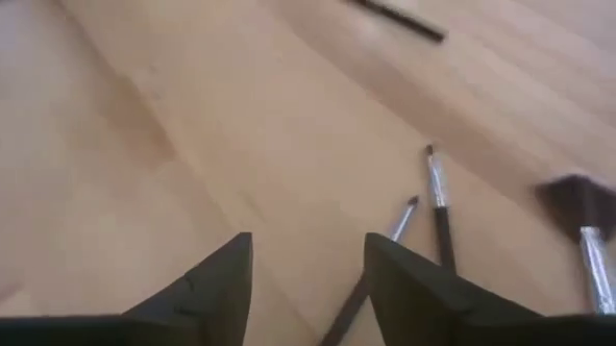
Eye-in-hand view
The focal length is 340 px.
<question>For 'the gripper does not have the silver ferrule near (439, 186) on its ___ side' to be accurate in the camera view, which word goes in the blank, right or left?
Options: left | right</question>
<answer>left</answer>
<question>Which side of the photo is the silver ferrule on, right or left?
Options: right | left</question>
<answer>right</answer>
